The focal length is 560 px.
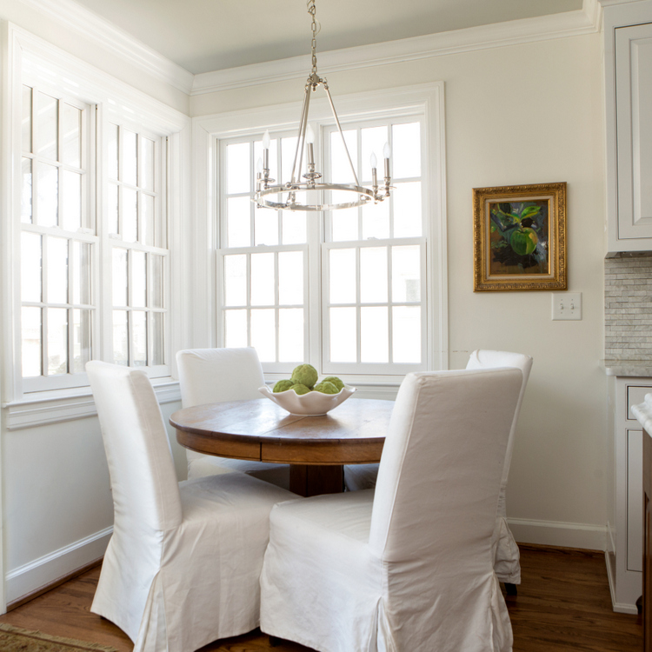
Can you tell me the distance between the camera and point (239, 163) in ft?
11.5

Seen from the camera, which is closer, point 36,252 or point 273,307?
point 36,252

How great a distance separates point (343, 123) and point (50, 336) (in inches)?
76.7

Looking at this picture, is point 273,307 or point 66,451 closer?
point 66,451

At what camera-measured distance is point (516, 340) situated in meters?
2.80

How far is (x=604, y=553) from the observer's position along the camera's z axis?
264cm

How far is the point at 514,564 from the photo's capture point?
2197 millimetres

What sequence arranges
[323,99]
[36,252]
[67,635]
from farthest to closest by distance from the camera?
[323,99]
[36,252]
[67,635]

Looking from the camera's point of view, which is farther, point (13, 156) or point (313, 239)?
point (313, 239)

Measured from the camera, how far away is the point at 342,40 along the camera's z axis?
117 inches

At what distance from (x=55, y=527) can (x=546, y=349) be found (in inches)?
94.7

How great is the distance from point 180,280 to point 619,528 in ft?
8.44

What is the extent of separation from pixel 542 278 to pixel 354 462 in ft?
5.04

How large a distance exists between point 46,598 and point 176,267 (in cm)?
183

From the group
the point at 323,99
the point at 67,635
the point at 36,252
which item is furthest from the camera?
the point at 323,99

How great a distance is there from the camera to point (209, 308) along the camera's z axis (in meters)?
3.44

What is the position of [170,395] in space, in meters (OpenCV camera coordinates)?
(-0.88, 0.39, 3.17)

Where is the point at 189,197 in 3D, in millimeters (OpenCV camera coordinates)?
(-838, -785, 3428)

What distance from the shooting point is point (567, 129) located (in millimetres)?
2736

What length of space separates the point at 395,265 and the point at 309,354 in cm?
71

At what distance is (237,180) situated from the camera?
350cm

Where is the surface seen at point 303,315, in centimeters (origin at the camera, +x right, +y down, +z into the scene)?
(-13, -6, 328)

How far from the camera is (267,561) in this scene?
1.87 metres
